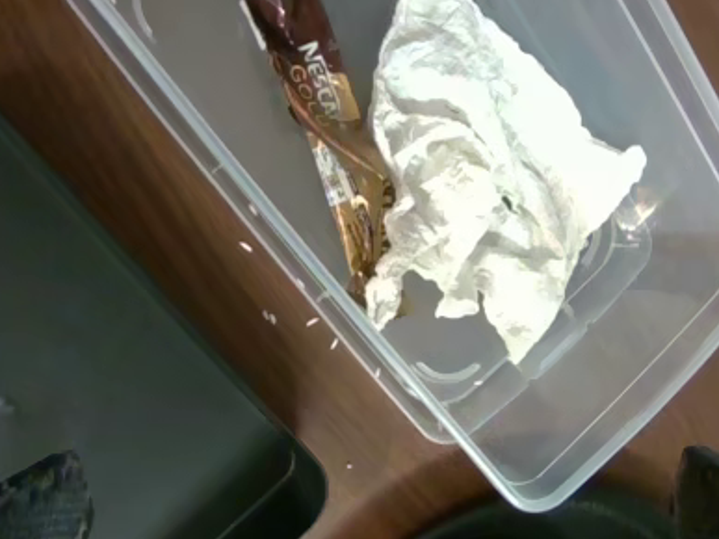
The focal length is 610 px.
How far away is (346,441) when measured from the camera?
1.112ft

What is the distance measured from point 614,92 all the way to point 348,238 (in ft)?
0.525

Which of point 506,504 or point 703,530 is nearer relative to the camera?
point 703,530

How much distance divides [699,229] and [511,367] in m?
0.129

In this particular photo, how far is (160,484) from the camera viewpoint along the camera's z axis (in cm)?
31.2

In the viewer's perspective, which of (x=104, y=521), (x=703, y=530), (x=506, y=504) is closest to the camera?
(x=703, y=530)

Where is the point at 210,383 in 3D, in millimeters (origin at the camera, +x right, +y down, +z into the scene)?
(-76, 59, 315)

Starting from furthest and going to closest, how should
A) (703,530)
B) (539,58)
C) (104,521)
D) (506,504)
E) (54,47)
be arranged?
(506,504) → (539,58) → (104,521) → (54,47) → (703,530)

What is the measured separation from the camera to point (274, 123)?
31.1 centimetres

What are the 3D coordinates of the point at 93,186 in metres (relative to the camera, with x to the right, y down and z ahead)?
(-0.126, -0.039, 0.293)

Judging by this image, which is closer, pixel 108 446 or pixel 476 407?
pixel 108 446

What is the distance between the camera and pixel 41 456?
0.295 meters

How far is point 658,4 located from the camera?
26.3 centimetres

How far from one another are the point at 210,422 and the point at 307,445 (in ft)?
0.177

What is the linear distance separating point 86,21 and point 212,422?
204 mm

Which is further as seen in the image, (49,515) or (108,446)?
(108,446)

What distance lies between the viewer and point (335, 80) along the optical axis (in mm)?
294

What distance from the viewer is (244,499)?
0.324 m

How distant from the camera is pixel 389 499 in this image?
13.74 inches

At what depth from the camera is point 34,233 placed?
0.286 metres

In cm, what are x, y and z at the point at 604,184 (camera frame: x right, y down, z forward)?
(13.8, -4.7, 33.1)

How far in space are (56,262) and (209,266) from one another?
0.069 m

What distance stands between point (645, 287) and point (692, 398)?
109 mm
